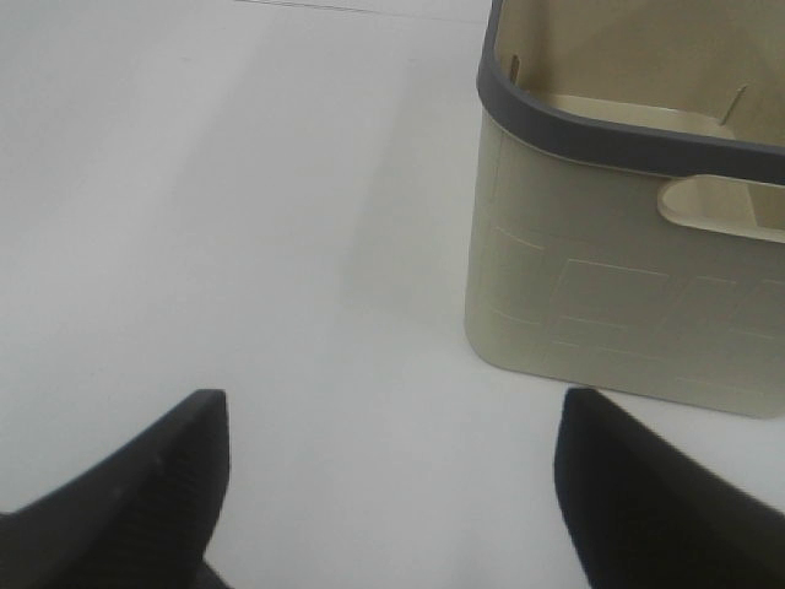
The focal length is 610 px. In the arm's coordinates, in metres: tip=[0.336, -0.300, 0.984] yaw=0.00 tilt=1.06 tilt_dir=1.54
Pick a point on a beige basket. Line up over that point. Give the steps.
Beige basket: pixel (589, 282)
Going straight down, the gripper lands: below the picture
Error right in the picture ≈ 0.108 m
Error up in the picture ≈ 0.136 m
Picture right, in the arm's axes = (cos(yaw), sin(yaw)) = (cos(0.00), sin(0.00)) = (1.000, 0.000)
Picture up, in the arm's axes = (-sin(yaw), cos(yaw)) = (0.000, 1.000)
Move = error right × picture right + error up × picture up = 0.108 × (1.000, 0.000) + 0.136 × (0.000, 1.000) = (0.108, 0.136) m
Target = tip + move = (0.336, -0.300) + (0.108, 0.136) = (0.444, -0.164) m
Distance to move = √(0.108² + 0.136²) = 0.174 m
Lined up before moving (within 0.02 m)? 0.174 ≥ 0.02, so no
